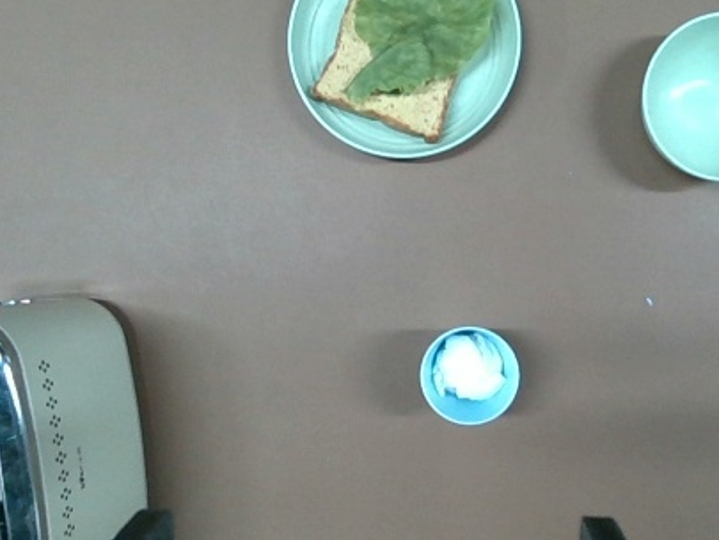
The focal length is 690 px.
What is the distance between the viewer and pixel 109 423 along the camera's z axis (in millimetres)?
579

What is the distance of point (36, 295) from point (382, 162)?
34.2cm

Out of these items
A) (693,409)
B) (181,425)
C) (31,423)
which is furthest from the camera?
(181,425)

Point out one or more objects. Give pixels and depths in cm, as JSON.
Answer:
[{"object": "paler blue cup", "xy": [471, 375], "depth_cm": 59.1}]

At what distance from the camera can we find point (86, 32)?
0.650m

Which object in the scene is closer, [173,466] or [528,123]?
[528,123]

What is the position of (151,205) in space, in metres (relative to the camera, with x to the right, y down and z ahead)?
(-0.187, -0.058, 0.644)

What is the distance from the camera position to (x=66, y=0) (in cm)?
65.2

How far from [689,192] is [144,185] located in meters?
0.488

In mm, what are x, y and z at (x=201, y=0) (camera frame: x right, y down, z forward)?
(-140, -240, 636)

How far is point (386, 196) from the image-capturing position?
2.029 feet

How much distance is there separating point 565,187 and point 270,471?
0.371 m

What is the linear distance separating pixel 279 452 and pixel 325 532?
0.085 meters

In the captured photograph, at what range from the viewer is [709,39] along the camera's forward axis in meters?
0.555

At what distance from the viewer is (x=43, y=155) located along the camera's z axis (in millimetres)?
656

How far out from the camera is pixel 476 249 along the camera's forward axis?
2.000 ft

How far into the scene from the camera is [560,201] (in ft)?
1.967

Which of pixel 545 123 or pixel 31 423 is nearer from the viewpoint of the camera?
pixel 31 423
